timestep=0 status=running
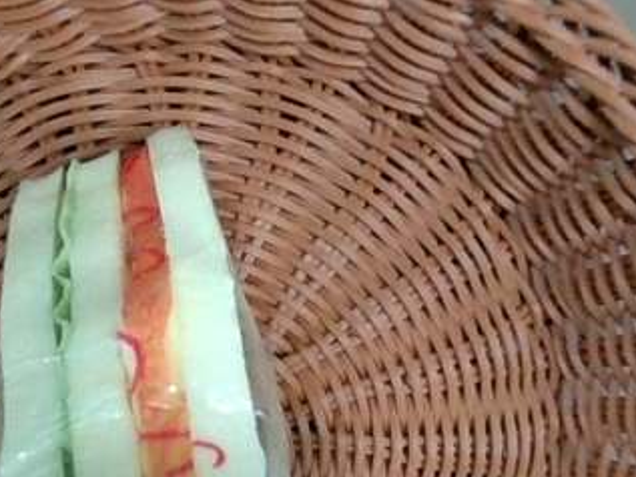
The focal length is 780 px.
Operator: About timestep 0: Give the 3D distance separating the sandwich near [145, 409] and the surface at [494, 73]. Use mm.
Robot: 114 millimeters
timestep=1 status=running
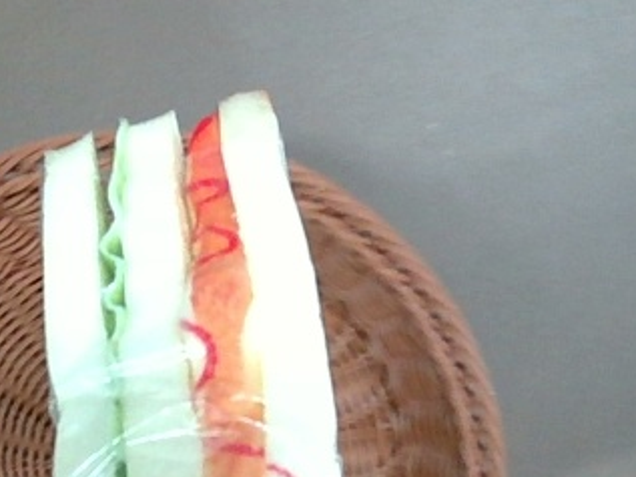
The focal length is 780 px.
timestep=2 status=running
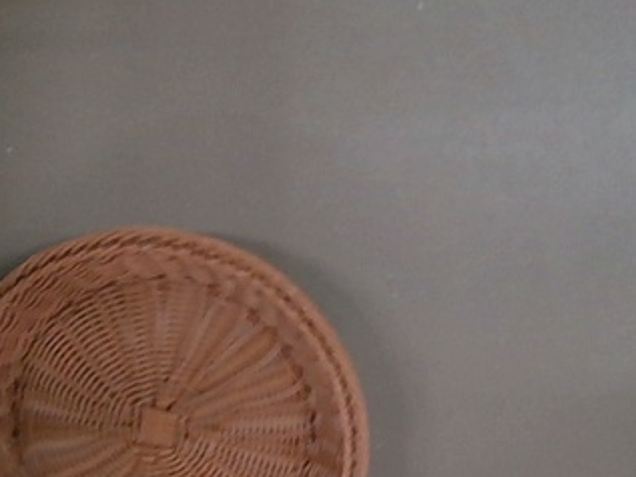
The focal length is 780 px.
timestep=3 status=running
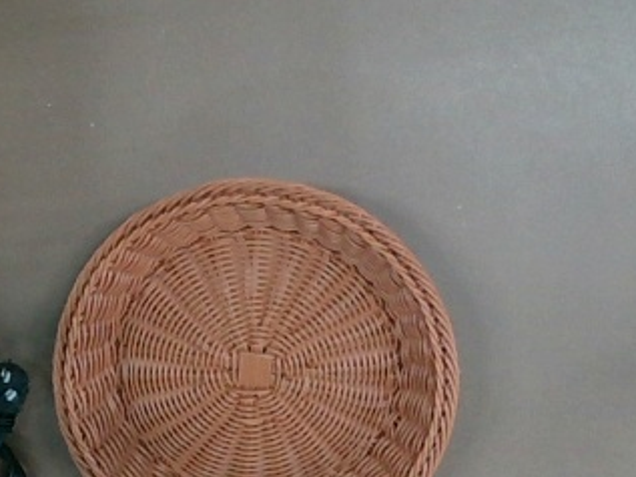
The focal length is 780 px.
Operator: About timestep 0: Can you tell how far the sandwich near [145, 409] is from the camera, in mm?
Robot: 142 millimeters
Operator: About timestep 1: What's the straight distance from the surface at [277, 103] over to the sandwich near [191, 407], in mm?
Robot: 249 millimeters
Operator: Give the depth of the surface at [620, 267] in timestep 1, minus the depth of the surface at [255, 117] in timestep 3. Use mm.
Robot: -221 millimeters
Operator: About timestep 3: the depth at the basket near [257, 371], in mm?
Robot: 592 millimeters
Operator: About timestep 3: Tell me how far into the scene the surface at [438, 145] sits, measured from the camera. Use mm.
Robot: 597 millimeters
